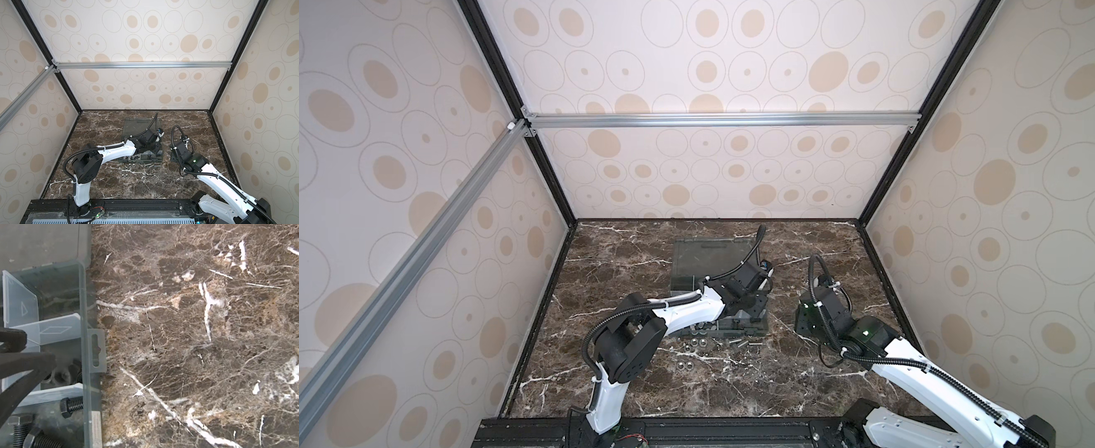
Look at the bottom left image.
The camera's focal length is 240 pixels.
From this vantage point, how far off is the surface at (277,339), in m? 0.249 m or so.
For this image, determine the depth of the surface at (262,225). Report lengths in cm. About 29.5 cm from the camera.
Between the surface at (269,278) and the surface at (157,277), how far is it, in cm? approx 13.4 cm
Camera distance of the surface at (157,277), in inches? 11.8 in.
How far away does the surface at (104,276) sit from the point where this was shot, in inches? Its depth is about 12.4 in.
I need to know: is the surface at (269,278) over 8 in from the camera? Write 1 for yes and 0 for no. 1
